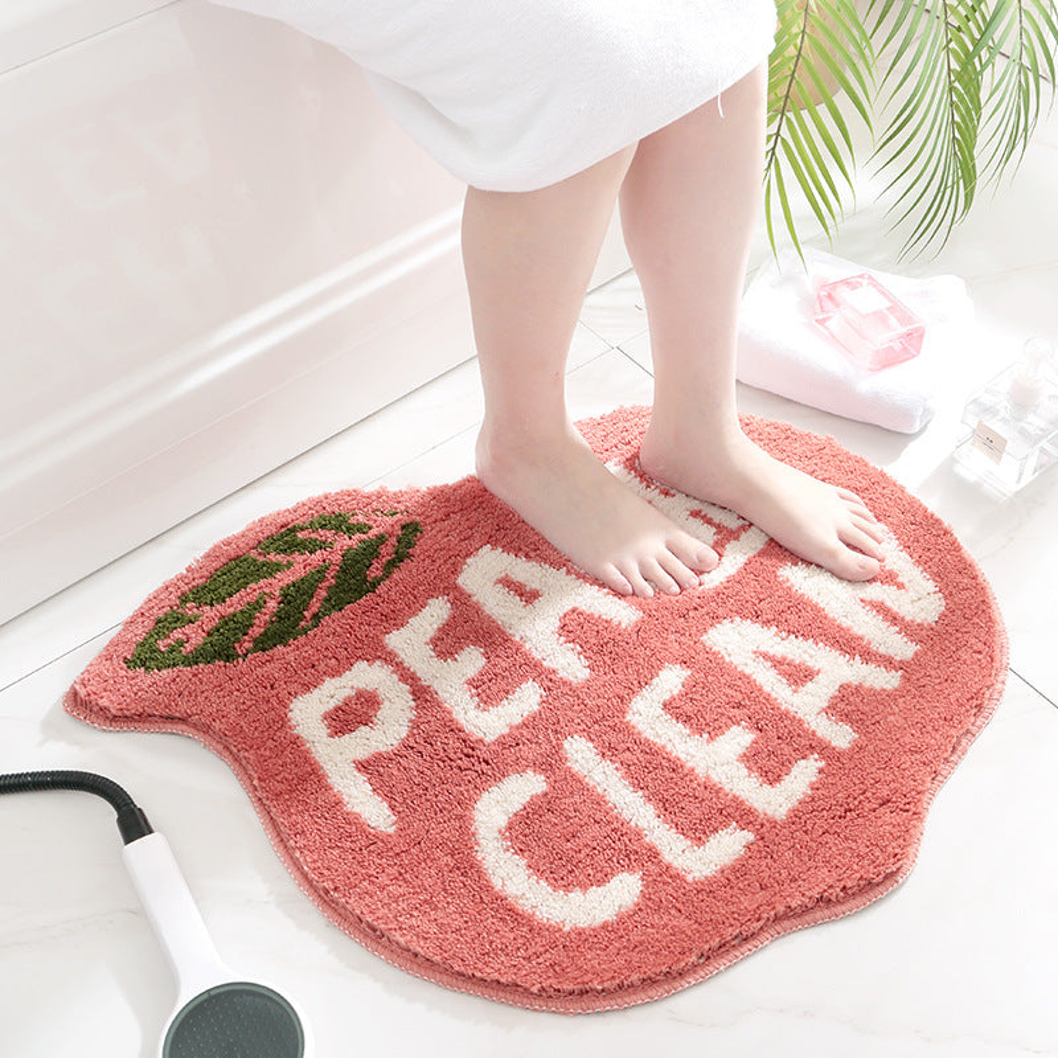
is the folded white towel at (x=825, y=363) closer than 0.8 meters to the camera
Return a boolean.
False
is the pink glass perfume bottle closer than 3 meters to the camera
Return a boolean.
True
is the spot at pixel (x=117, y=865) closer than 2.5 meters to the camera
Return a boolean.
True
is the spot at pixel (x=980, y=712) closer than 0.9 meters to the camera
Return a boolean.
False
is the pink bath mat closer than 3 meters to the camera
Return a boolean.
True
